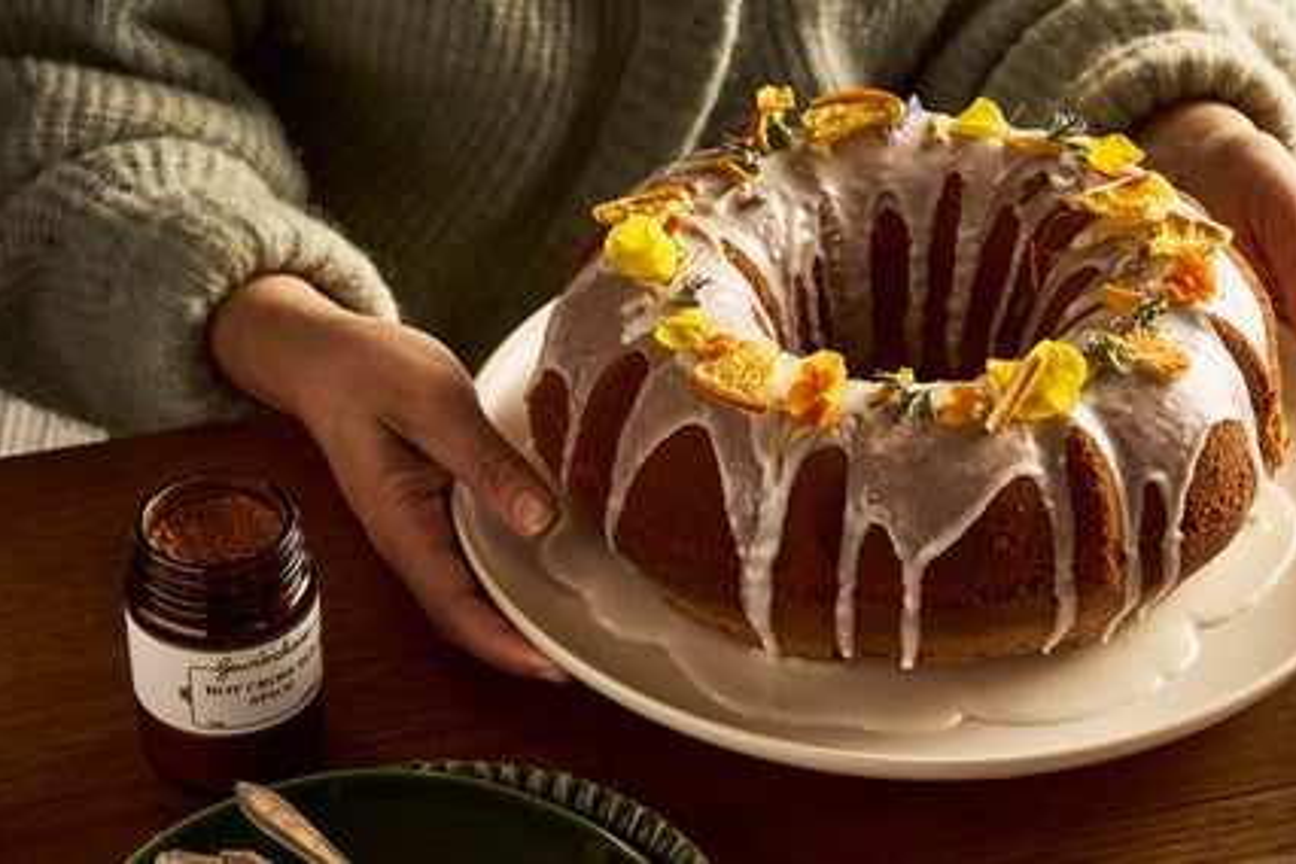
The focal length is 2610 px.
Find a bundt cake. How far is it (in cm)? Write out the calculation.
Position in the image: (911, 381)
Endpoints: (533, 375), (1276, 393)
Size in the image = sqrt((1276 - 533)^2 + (393 - 375)^2) = 743 px
Actual size ≈ 23.5 cm
Distance = focal length * actual size / size in the image = 2610 * 23.5 / 743 = 82.6 cm
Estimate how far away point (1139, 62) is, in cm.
107.2
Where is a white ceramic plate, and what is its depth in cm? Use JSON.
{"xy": [920, 704], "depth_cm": 80.6}
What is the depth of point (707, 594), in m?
0.813
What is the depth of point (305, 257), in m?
0.995
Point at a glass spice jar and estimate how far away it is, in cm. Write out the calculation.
Position in the image: (223, 634)
Endpoints: (211, 473), (232, 786)
Size in the image = sqrt((232 - 211)^2 + (786 - 473)^2) = 314 px
Actual size ≈ 9.3 cm
Distance = focal length * actual size / size in the image = 2610 * 9.3 / 314 = 77.3 cm
